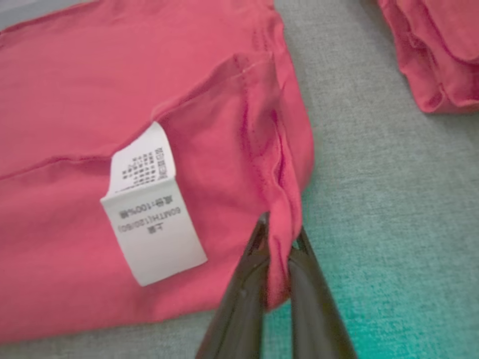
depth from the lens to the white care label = 87mm
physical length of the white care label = 56mm
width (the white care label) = 26mm
